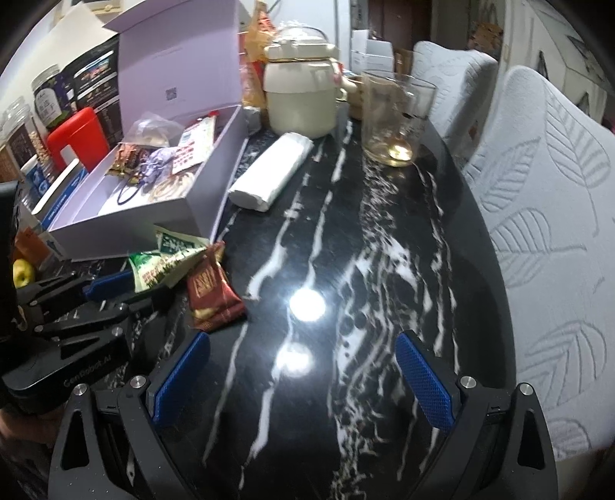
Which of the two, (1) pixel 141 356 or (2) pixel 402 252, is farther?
(2) pixel 402 252

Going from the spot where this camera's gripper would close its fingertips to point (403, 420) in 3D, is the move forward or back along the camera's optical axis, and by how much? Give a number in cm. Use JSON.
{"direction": "back", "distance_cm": 1.9}

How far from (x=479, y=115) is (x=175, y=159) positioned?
49.1 cm

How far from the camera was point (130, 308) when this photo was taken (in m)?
0.119

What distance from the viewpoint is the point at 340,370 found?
0.437 feet

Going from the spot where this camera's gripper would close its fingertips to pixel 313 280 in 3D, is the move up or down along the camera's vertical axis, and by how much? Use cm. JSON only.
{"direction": "up", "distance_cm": 2.3}

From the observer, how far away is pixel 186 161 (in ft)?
0.731

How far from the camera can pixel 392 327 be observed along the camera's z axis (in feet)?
0.483

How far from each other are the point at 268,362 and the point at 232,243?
0.105 meters

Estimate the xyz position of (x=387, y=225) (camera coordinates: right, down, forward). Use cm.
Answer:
(7.6, -3.3, 20.0)

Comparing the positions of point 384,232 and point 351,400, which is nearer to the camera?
point 351,400

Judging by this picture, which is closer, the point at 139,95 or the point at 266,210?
the point at 266,210

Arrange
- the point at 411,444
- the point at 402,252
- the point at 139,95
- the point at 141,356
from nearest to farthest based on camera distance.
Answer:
the point at 411,444
the point at 141,356
the point at 402,252
the point at 139,95

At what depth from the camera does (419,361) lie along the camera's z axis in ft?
0.276

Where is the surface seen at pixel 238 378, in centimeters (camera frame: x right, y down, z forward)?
(-4.0, 7.3, 13.2)

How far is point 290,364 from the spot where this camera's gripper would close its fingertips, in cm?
2.9

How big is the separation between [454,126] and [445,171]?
18.1 centimetres

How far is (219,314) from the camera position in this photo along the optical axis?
0.497 feet

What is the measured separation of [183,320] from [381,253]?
0.162 m

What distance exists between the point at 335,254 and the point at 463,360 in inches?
5.03

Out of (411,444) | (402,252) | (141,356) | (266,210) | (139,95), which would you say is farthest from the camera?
(139,95)

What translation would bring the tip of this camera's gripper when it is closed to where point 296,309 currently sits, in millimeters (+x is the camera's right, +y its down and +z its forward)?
(-5, -5, 30)

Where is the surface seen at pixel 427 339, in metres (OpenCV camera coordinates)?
(0.085, 0.053, 0.139)

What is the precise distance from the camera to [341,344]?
14.3 centimetres

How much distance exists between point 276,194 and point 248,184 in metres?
0.029

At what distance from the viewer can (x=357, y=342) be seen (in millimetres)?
143

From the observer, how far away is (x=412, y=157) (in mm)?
247
